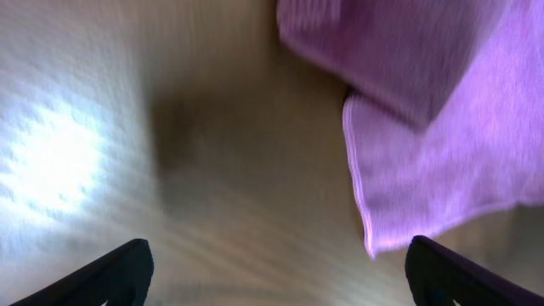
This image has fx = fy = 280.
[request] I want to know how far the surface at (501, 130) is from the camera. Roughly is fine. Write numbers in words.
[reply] twenty centimetres
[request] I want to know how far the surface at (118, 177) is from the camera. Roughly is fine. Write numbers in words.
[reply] thirteen centimetres
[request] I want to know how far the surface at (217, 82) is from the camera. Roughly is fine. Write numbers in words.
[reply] thirteen centimetres
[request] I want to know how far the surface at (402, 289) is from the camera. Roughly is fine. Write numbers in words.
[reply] twenty-two centimetres
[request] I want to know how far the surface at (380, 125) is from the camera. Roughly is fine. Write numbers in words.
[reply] seventeen centimetres
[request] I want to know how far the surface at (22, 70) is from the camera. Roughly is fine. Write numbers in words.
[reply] eleven centimetres
